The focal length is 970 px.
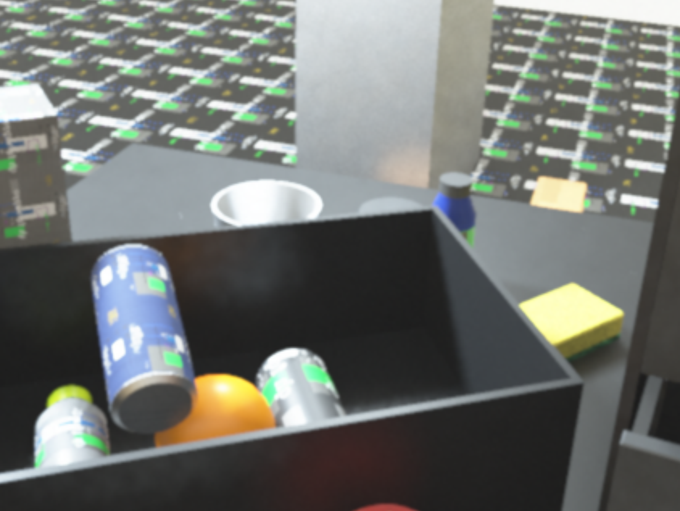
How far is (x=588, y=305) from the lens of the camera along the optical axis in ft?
2.795

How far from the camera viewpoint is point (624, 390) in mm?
597

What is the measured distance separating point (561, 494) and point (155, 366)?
276mm

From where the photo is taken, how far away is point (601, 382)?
2.613 ft

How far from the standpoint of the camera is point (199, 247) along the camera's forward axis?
76.4 cm

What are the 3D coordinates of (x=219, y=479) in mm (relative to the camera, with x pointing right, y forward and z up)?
(-66, 549, -125)

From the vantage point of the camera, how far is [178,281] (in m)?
0.773

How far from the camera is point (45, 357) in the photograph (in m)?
0.773

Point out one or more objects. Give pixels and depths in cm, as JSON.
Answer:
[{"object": "can", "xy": [142, 340], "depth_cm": 61.8}, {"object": "sponge", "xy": [576, 321], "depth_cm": 82.8}]

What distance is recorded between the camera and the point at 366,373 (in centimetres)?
79.8

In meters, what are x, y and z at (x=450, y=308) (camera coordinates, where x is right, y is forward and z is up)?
(0.091, 0.790, -0.044)

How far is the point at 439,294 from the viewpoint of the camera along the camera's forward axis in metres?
0.813
